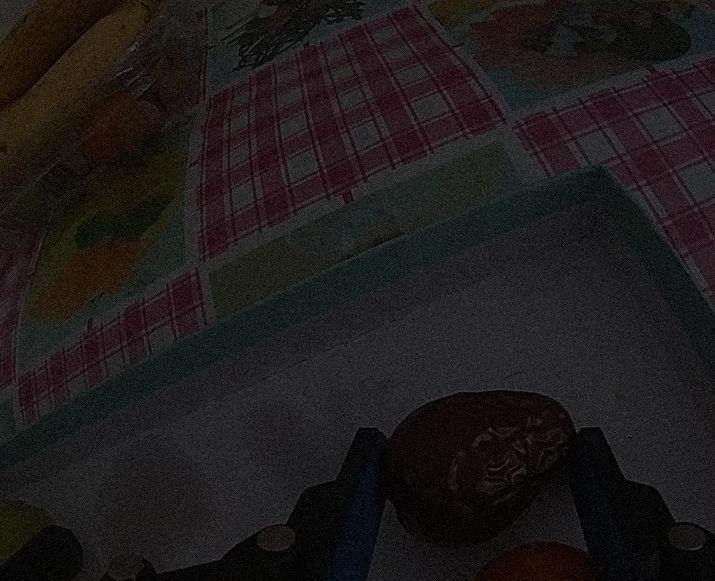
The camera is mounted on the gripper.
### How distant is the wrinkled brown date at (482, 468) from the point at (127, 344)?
14.6 centimetres

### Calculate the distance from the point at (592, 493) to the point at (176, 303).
15.4 centimetres

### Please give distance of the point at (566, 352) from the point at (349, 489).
7.3 centimetres

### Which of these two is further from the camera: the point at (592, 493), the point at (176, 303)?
the point at (176, 303)

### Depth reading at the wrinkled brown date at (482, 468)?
9.7 centimetres

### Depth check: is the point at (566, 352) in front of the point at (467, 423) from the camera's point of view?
no

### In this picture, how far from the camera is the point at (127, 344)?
18.6 centimetres

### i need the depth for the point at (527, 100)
16.8 centimetres

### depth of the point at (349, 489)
9.0 centimetres

